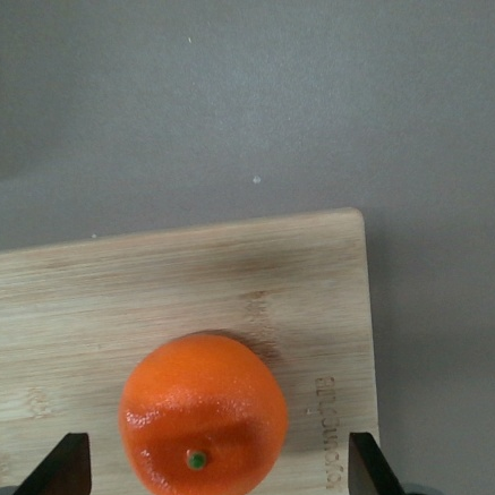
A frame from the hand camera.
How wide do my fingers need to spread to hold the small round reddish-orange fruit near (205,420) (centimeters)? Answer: Approximately 7.0 centimetres.
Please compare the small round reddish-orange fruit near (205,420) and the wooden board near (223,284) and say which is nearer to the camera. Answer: The small round reddish-orange fruit.
